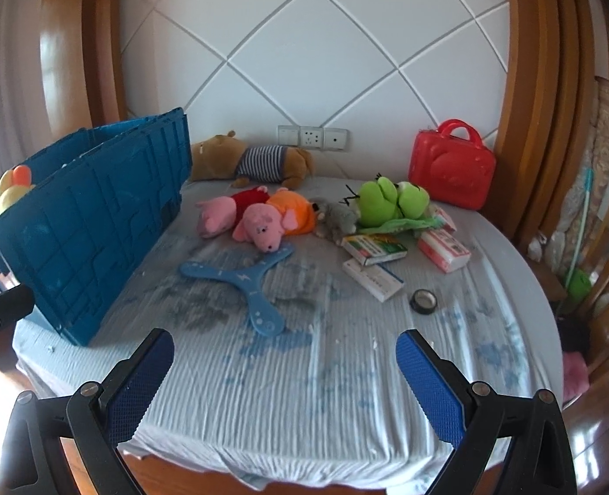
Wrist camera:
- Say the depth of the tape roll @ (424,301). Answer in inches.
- That's 19.4 inches.
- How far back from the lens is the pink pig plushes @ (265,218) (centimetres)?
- It's 58.1 centimetres away.
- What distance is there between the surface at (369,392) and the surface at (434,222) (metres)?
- About 0.455 metres, straight-line.
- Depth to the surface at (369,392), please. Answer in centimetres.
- 36.0 centimetres.
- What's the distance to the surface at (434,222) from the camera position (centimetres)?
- Around 63.1 centimetres.
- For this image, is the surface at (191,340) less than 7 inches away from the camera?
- no
